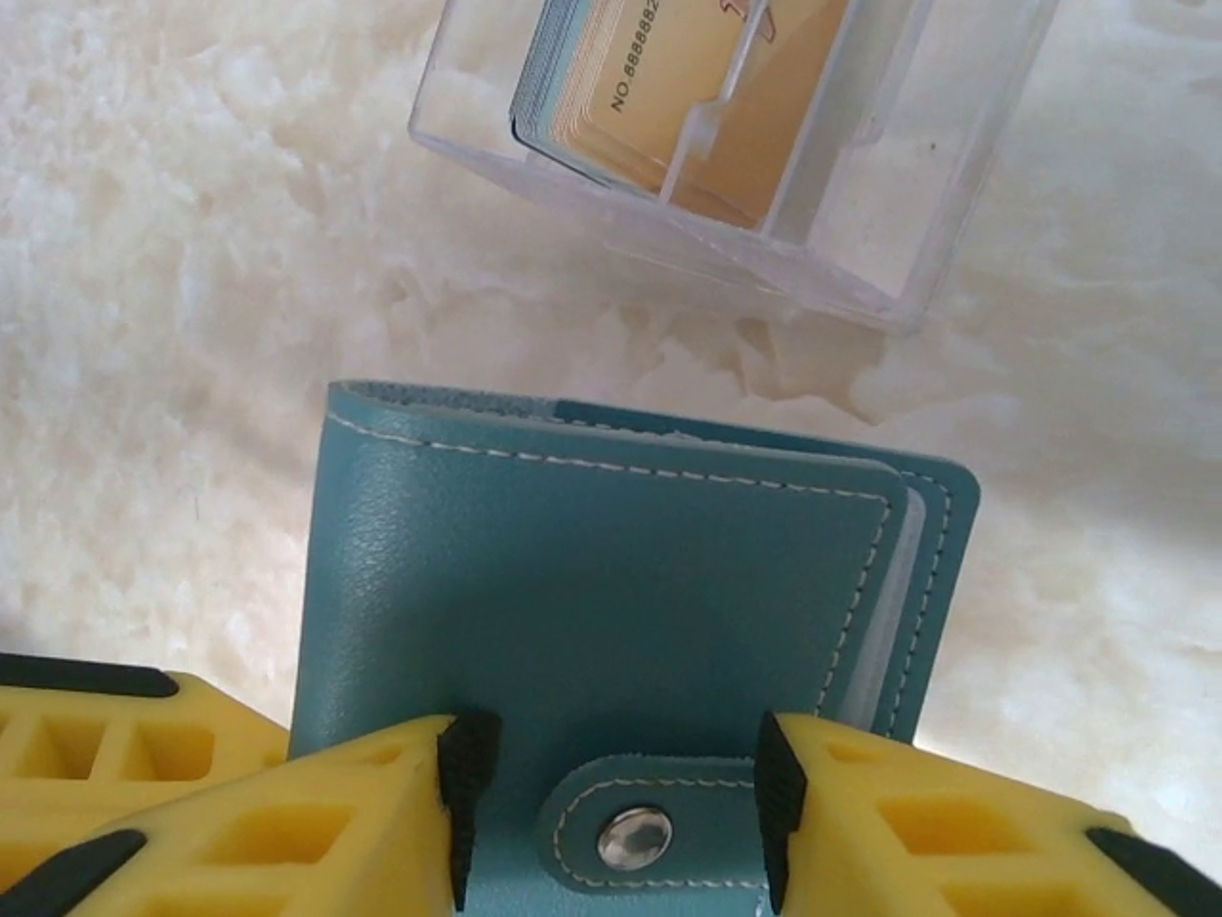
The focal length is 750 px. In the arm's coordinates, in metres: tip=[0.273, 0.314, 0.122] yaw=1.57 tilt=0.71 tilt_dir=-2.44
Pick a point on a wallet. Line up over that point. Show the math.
Wallet: pixel (611, 593)
Where the gripper would land: (616, 750)
Offset right in the image ≈ 0.003 m
Offset up in the image ≈ 0.020 m
Image right, in the arm's axes = (cos(yaw), sin(yaw)) = (cos(1.57), sin(1.57)) = (0.001, 1.000)
Image up, in the arm's axes = (-sin(yaw), cos(yaw)) = (-1.000, 0.001)
Move = offset right · image right + offset up · image up = 0.003 · (0.001, 1.000) + 0.020 · (-1.000, 0.001) = (-0.020, 0.003) m
Goal = tip + move = (0.273, 0.314) + (-0.020, 0.003) = (0.253, 0.317) m
Length of the move = √((-0.020)² + 0.003²) = 0.02022 m
Already lined up (within 0.02 m)? 0.02022 ≥ 0.02, so no
